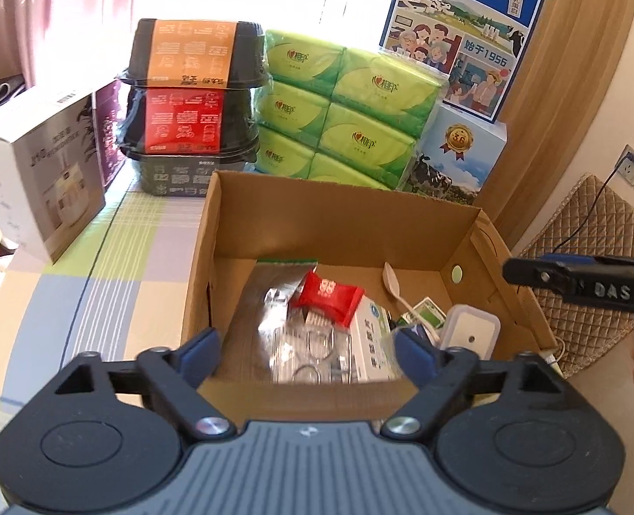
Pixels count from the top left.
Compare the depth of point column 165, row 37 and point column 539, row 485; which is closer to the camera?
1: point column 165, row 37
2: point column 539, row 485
2
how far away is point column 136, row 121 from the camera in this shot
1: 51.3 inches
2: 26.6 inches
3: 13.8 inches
3
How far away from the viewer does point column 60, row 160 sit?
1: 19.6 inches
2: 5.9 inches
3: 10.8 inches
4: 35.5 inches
3
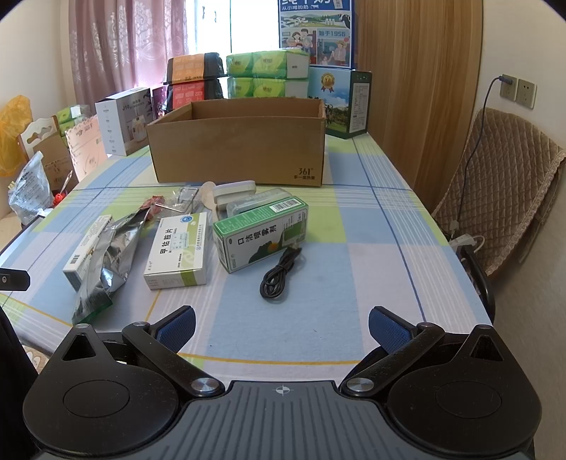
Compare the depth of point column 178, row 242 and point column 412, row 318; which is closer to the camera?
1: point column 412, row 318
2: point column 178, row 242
1
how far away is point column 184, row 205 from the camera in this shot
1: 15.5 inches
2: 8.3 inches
1
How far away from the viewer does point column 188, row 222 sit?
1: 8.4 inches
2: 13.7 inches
2
